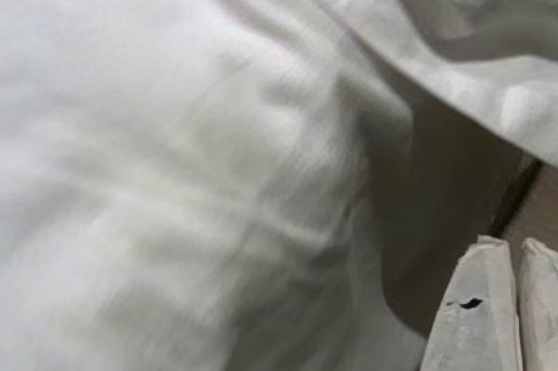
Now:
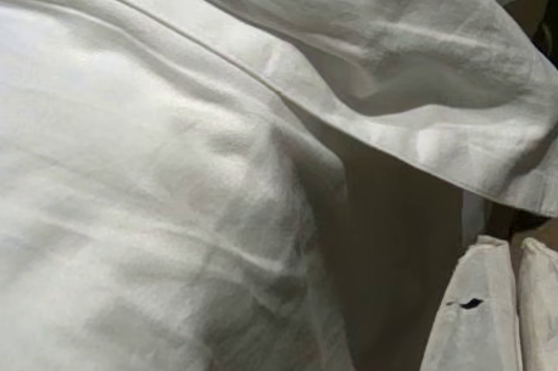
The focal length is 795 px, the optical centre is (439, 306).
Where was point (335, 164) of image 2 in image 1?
[404, 116]
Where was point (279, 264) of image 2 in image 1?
[325, 235]
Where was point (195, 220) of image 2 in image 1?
[235, 190]
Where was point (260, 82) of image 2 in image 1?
[330, 15]
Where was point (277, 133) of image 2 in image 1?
[344, 82]
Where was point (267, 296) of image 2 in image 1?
[306, 269]
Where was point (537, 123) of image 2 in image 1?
out of view
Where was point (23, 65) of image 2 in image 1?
out of view
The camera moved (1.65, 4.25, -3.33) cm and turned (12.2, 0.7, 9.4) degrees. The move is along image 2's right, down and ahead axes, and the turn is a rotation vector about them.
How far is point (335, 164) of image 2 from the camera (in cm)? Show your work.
Same point in image 1: (404, 116)
Lens distortion: small
Without the rotation = (404, 116) rotated by (-12.2, -0.7, -9.4) degrees = (379, 297)
Parallax in y = 297 − 164 = 133 px
Pixels from centre = 297 − 306 = -9 px
Depth = (focal length × move down − pixels from centre × move ahead) ÷ parallax = (795 × 4.25 − (-9) × (-3.33)) ÷ 133 = (3378.75 − 29.97) ÷ 133 = 3348.78 ÷ 133 = 25.2 cm
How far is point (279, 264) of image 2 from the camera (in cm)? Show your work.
Same point in image 1: (325, 235)
Lens distortion: small
Without the rotation = (325, 235) rotated by (-12.2, -0.7, -9.4) degrees = (318, 425)
Parallax in y = 425 − 264 = 161 px
Pixels from centre = 425 − 306 = 119 px
Depth = (focal length × move down − pixels from centre × move ahead) ÷ parallax = (795 × 4.25 − 119 × (-3.33)) ÷ 161 = (3378.75 − (-396.27)) ÷ 161 = 3775.02 ÷ 161 = 23.4 cm
